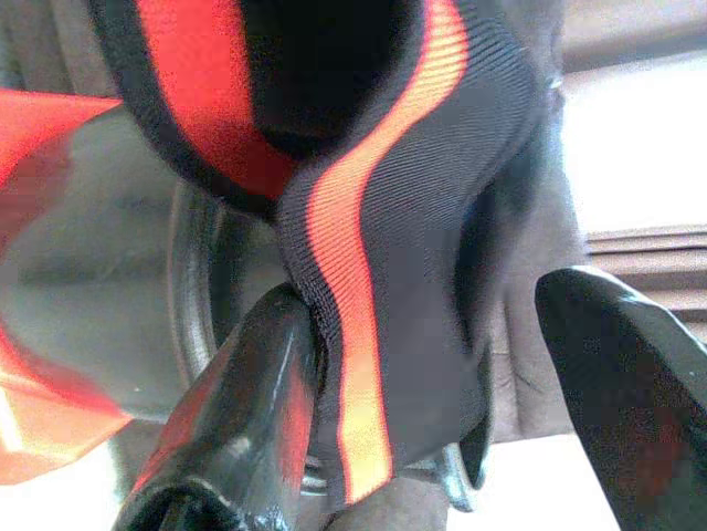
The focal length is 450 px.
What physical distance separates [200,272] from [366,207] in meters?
0.117

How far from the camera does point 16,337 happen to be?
28.3 centimetres

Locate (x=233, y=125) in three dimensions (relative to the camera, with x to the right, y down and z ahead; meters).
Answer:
(-0.023, -0.026, 0.085)

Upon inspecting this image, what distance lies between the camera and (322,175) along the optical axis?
80mm

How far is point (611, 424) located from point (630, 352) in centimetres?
1.5

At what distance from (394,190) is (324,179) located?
0.055ft

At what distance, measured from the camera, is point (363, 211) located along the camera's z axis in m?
0.087

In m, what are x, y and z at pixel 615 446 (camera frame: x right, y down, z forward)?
(0.044, 0.031, 0.075)

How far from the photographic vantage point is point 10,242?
0.276 meters

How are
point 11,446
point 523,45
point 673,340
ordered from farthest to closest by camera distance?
point 11,446, point 523,45, point 673,340

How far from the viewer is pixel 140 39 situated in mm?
73

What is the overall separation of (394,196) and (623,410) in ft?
0.179

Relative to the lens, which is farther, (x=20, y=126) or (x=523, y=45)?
(x=20, y=126)

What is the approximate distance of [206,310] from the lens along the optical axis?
186 mm

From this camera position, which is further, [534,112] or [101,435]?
[101,435]

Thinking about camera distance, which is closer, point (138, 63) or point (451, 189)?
point (138, 63)

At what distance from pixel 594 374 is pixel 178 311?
0.513ft

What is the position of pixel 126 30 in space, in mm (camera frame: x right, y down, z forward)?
(-37, -38, 72)

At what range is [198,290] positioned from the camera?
0.183m

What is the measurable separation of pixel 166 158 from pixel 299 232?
30 mm

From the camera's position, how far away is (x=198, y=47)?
0.077 m

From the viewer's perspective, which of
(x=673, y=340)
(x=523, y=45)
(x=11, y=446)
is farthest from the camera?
(x=11, y=446)

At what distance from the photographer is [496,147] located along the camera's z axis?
0.104 meters
